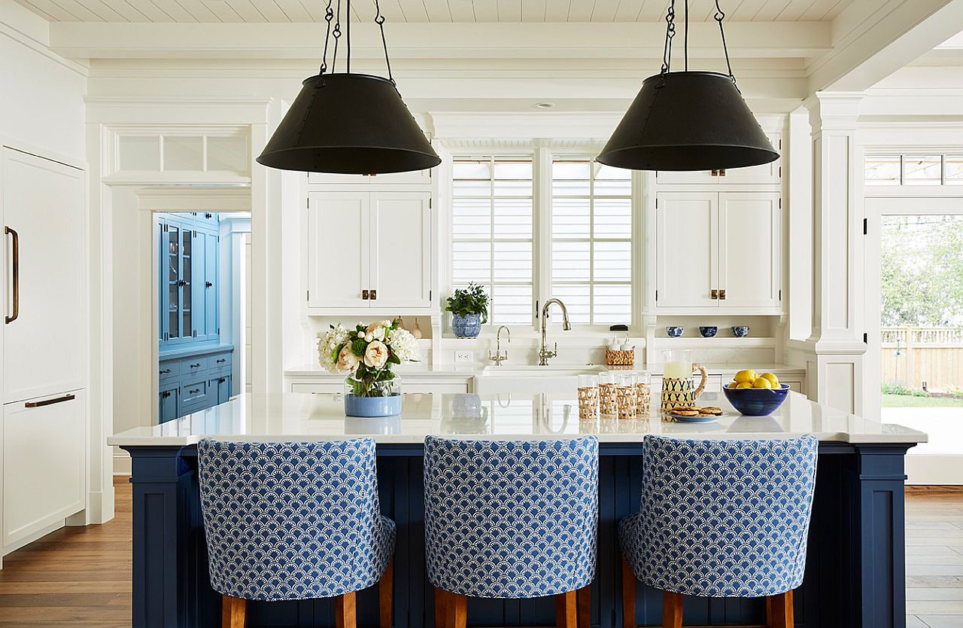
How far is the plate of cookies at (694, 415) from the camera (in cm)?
264.8
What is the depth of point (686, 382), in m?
2.785
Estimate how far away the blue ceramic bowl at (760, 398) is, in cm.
272.3
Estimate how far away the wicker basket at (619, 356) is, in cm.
506.2
